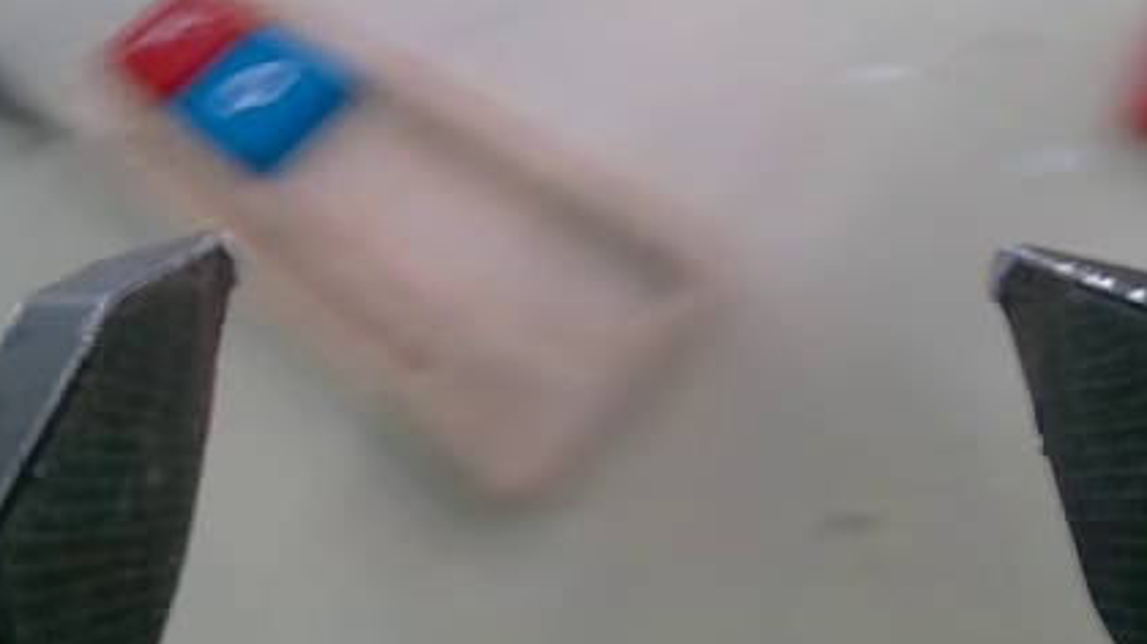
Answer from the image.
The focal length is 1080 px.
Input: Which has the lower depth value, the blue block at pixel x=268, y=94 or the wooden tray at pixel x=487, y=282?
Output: The wooden tray
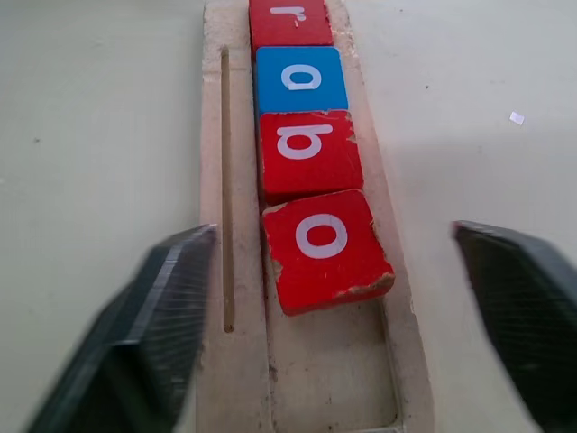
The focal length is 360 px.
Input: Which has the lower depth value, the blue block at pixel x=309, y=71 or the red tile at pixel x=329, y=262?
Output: The red tile
